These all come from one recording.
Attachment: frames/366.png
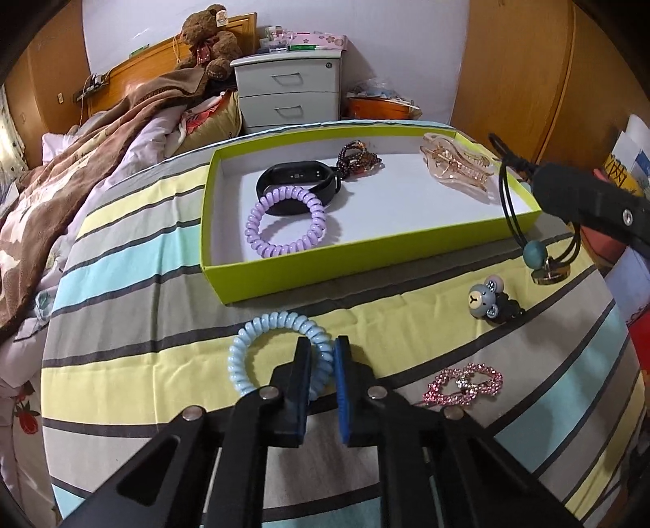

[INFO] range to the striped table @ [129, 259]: 6.3 inches
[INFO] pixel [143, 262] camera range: 6.3 inches
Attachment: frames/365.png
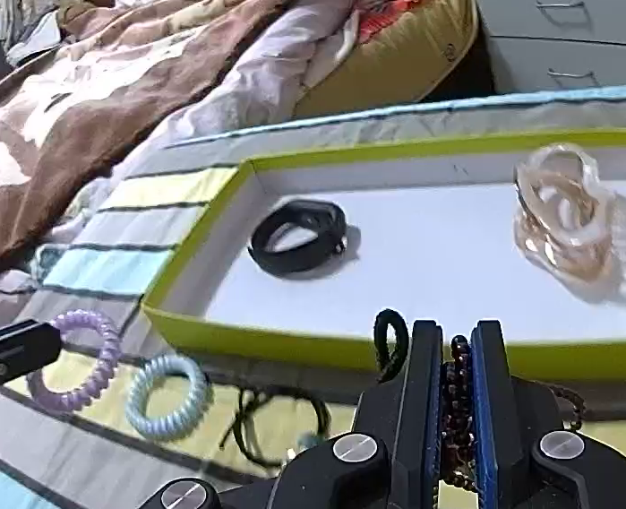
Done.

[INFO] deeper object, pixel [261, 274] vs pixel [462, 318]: pixel [261, 274]
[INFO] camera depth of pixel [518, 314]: 9.9 inches
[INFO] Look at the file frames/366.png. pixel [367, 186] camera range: 7.9 inches
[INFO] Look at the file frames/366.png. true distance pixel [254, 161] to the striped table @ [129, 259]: 5.7 inches
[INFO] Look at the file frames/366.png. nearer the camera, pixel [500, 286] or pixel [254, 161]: pixel [500, 286]
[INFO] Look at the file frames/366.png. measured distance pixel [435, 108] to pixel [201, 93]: 45.8 inches
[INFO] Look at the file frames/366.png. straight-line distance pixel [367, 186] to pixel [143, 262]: 7.7 inches
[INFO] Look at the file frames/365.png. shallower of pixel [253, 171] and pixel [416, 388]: pixel [416, 388]
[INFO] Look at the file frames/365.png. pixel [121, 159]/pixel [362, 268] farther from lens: pixel [121, 159]
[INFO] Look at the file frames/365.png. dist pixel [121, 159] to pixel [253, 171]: 16.4 inches
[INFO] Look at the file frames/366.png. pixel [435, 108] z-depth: 40.5 inches
